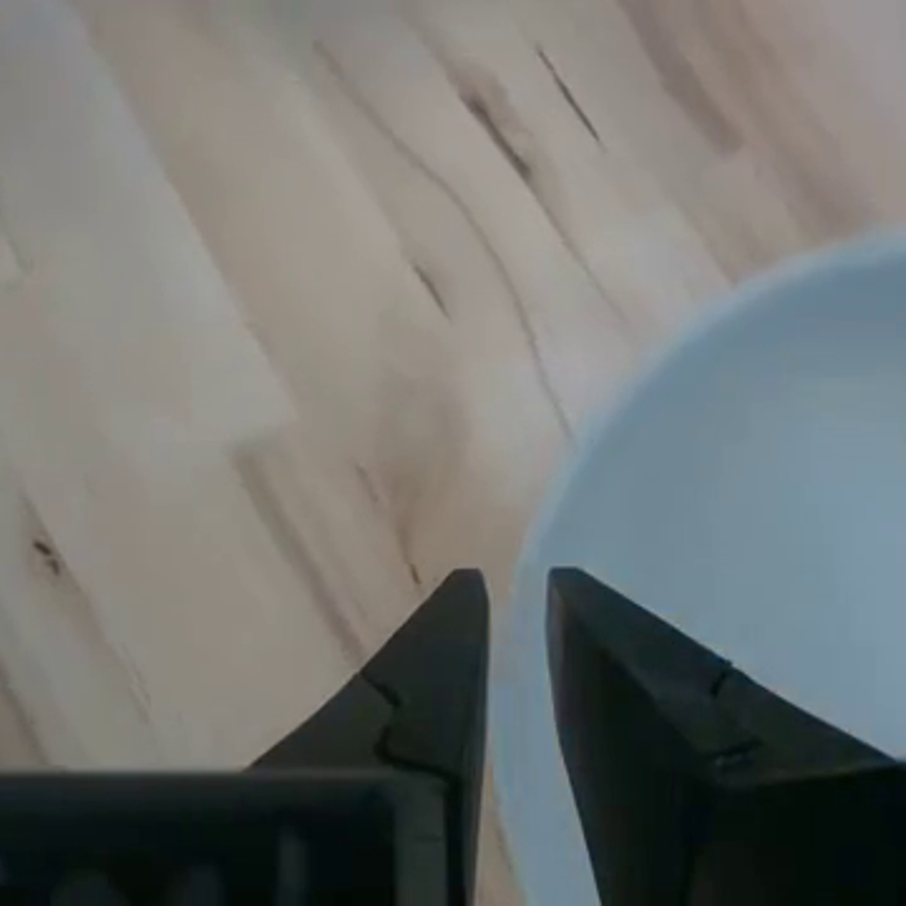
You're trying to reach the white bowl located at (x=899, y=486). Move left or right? right
